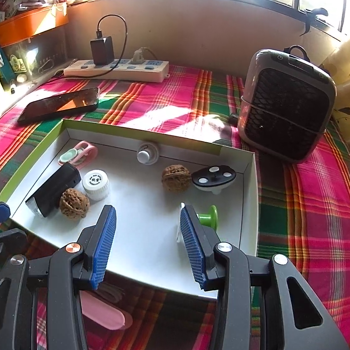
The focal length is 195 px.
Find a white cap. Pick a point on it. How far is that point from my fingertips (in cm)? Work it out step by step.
Where the fingertips would meet: at (148, 215), depth ≈ 12.9 cm
White cap: at (96, 184), depth ≈ 18.7 cm
Forward = object depth - fingertip depth = 18.7 - 12.9 = 5.8 cm
Right of the fingertips ≈ -5.1 cm
Down from the fingertips ≈ -1.4 cm
Straight-line distance = √(forward² + right² + down²) = √(5.8² + (-5.1)² + (-1.4)²) = 7.8 cm
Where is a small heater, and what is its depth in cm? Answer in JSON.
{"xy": [285, 108], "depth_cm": 17.3}
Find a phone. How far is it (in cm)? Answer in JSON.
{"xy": [60, 105], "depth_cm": 31.8}
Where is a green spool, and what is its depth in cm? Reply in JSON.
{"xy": [208, 217], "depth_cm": 14.9}
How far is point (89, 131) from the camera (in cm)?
24.1
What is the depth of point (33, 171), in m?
0.205
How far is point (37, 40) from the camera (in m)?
0.414
